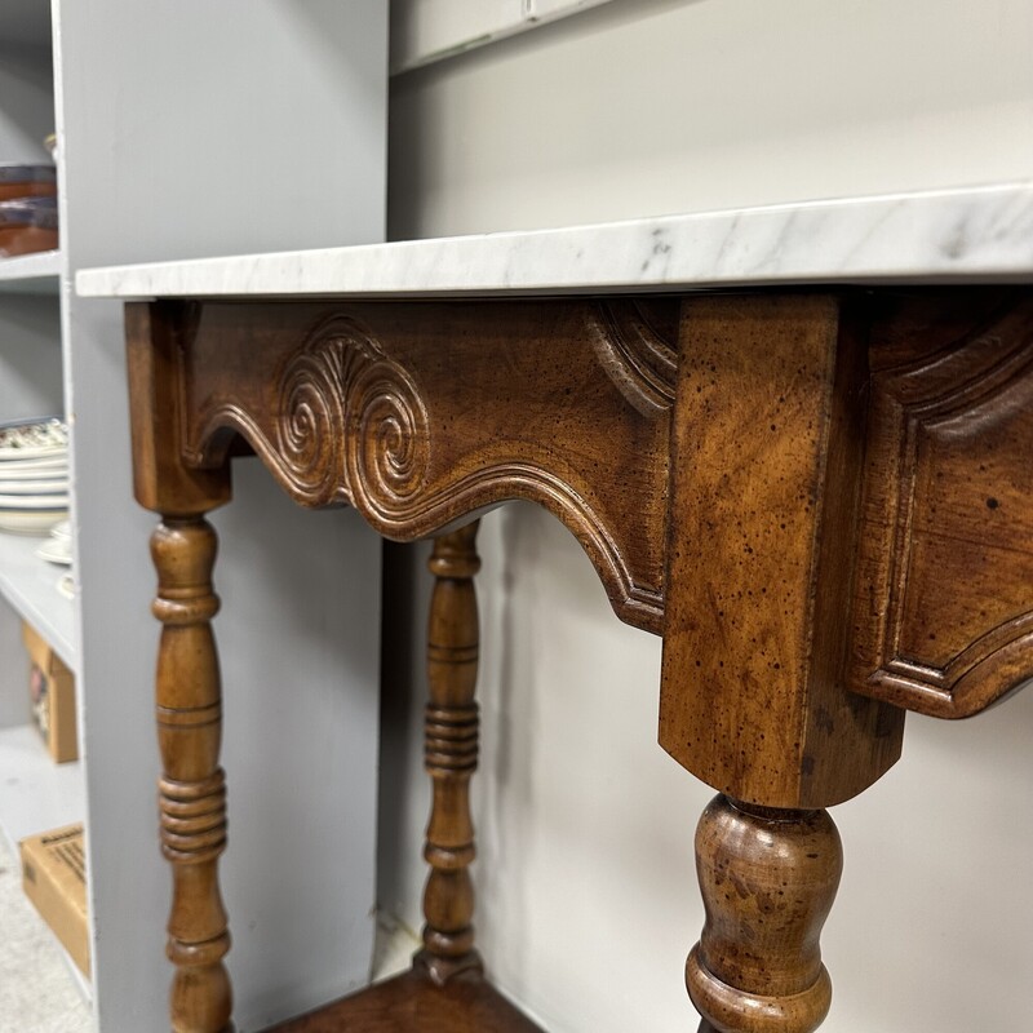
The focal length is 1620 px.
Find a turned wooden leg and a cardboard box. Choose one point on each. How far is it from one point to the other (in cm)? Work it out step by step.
Turned wooden leg: pixel (452, 756), depth ≈ 157.0 cm
Cardboard box: pixel (60, 886), depth ≈ 162.5 cm
Gap in the image plane ≈ 41.9 cm
Depth gap = 162.5 - 157.0 = 5.5 cm
Total distance = √(gap in the image plane² + depth gap²) = √(41.9² + 5.5²) = 42.3 cm
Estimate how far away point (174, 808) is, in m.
1.388
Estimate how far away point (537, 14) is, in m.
1.388
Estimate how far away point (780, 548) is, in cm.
90.8
